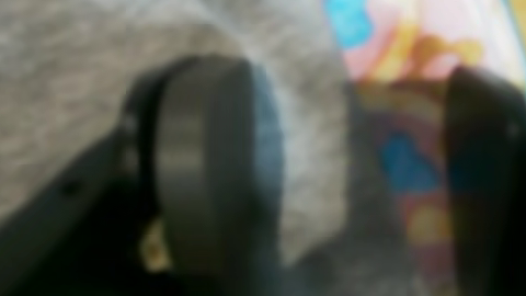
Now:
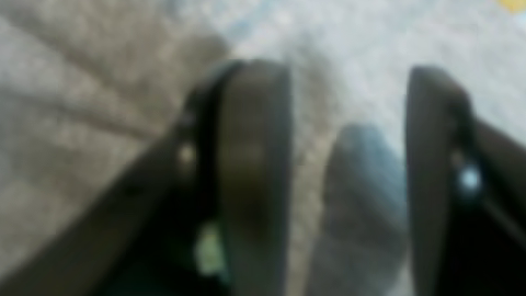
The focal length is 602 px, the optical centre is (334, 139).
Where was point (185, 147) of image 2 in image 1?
on the gripper
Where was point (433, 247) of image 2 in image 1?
on the gripper
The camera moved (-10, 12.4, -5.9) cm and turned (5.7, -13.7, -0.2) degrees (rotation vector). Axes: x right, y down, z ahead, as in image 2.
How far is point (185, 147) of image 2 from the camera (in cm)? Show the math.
In image 1: it moves with the camera, so can't triangulate
Depth by eye ≈ 8.9 cm
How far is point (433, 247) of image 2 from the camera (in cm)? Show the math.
In image 1: it moves with the camera, so can't triangulate
Depth by eye ≈ 9.7 cm
